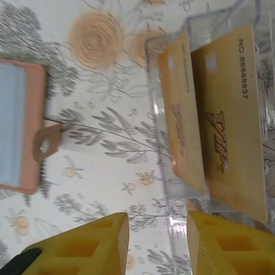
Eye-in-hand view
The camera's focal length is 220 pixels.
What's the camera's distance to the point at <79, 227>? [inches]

3.1 inches

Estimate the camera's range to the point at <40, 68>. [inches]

7.0 inches

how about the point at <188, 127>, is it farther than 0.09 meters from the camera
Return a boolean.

true

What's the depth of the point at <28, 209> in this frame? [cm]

20.0 centimeters

